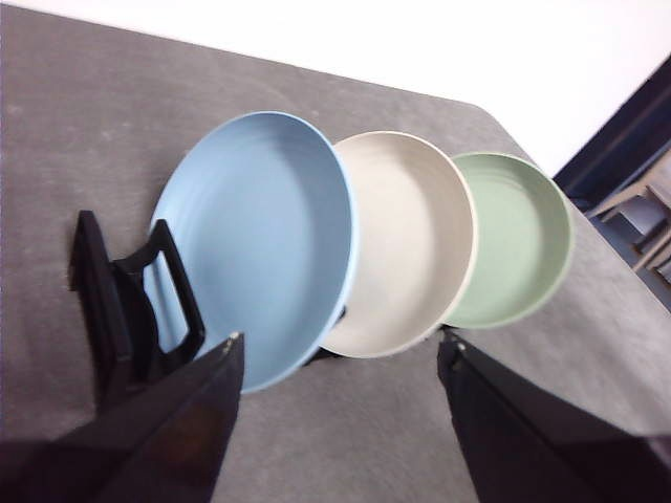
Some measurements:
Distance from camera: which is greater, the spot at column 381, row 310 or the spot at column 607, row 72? spot at column 607, row 72
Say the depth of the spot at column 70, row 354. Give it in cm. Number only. 34.2
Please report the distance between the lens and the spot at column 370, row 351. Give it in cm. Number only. 39.8
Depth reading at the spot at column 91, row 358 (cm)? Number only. 34.7
